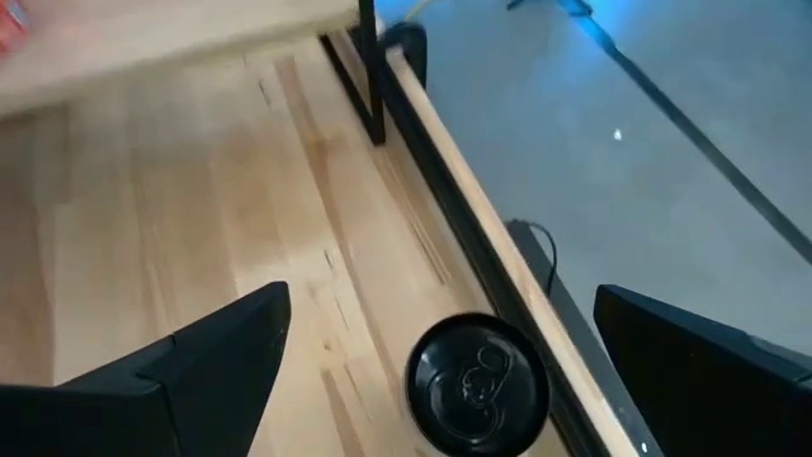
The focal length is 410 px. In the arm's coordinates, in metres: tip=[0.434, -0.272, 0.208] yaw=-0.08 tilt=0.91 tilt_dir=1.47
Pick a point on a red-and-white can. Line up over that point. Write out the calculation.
Red-and-white can: pixel (13, 42)
Spot straight below the gripper: (437, 356)
Gap right in the image: about -0.247 m
Gap up in the image: about 0.179 m
Image right, in the arm's axes = (cos(yaw), sin(yaw)) = (cos(-0.08), sin(-0.08)) = (0.997, -0.080)
Image up, in the arm's axes = (-sin(yaw), cos(yaw)) = (0.080, 0.997)
Move = gap right * image right + gap up * image up = -0.247 * (0.997, -0.080) + 0.179 * (0.080, 0.997) = (-0.232, 0.198) m
Target = tip + move = (0.434, -0.272) + (-0.232, 0.198) = (0.202, -0.074) m
Distance to move = sqrt((-0.232)^2 + 0.198^2) = 0.305 m
Lined up before moving (within 0.02 m)? 0.305 >= 0.02, so no
